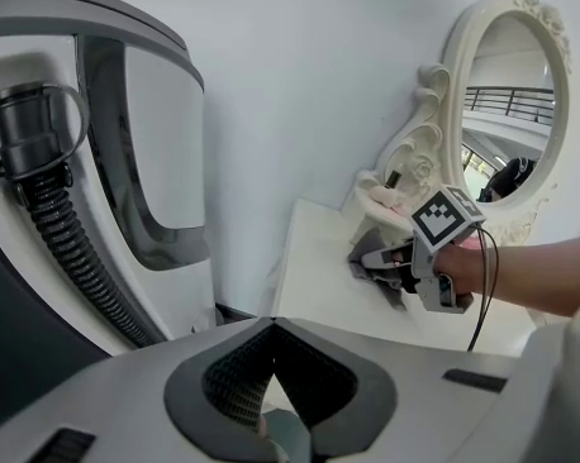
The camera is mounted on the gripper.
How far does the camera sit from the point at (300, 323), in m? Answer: about 0.100 m
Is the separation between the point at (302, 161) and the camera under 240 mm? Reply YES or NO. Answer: NO
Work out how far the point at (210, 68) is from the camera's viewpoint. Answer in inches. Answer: about 13.8 in
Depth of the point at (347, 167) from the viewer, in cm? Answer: about 46.4 cm
